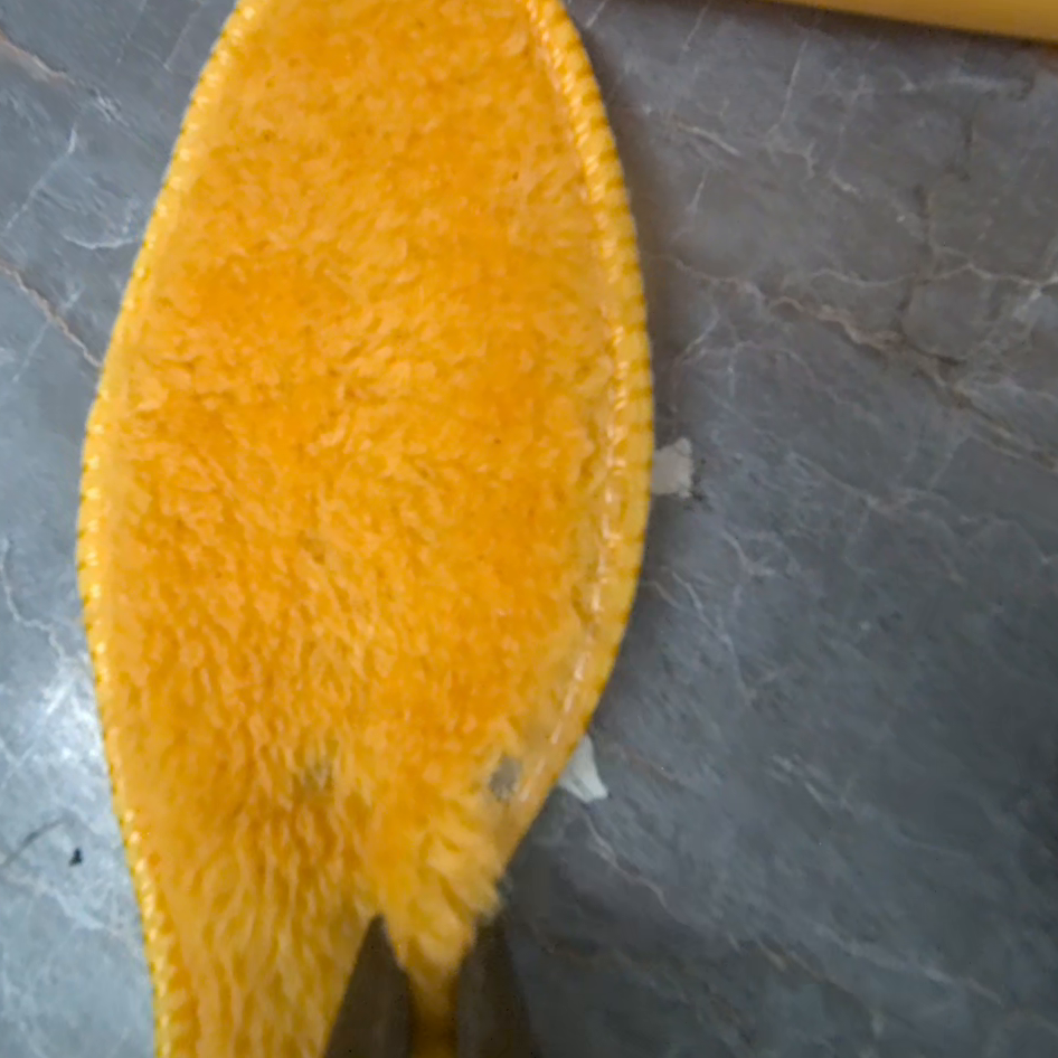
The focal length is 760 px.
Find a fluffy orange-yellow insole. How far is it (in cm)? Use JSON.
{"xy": [372, 426], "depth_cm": 11.1}
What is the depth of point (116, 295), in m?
0.12
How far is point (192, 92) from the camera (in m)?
0.13
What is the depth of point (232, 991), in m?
0.10
